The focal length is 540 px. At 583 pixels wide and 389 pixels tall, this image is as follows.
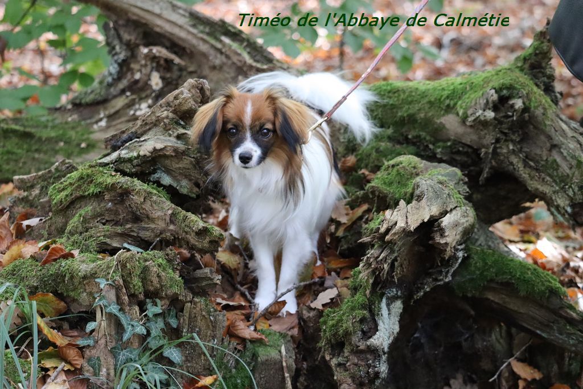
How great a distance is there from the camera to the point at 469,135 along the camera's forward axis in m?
3.92

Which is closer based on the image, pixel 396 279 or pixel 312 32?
pixel 396 279

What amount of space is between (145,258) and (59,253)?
48 cm

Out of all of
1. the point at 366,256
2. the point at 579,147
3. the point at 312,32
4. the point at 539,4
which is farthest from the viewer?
the point at 539,4

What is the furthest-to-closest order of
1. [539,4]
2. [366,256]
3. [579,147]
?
[539,4] → [579,147] → [366,256]

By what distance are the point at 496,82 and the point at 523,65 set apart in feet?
1.11

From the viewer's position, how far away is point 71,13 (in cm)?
448

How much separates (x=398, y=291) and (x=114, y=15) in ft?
11.8

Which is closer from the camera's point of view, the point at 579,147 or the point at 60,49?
the point at 579,147

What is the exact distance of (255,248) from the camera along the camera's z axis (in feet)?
11.7

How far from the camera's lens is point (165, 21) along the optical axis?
4766 millimetres

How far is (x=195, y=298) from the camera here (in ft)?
8.98

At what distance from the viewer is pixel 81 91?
5.39m

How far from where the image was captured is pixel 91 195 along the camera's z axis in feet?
10.1

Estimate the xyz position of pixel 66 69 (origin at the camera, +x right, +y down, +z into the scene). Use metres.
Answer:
(-2.48, -1.38, 6.01)

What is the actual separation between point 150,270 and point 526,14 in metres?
9.24

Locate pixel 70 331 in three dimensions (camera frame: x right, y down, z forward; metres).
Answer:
(-1.03, 0.64, 2.54)

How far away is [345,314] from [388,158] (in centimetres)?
169

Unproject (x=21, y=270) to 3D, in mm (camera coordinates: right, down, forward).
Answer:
(-1315, 369, 2658)

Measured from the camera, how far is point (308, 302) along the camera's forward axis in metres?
3.35

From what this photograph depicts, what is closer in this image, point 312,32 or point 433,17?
point 312,32

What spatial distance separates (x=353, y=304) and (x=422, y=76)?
6030 millimetres

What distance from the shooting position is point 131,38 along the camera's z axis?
495 centimetres
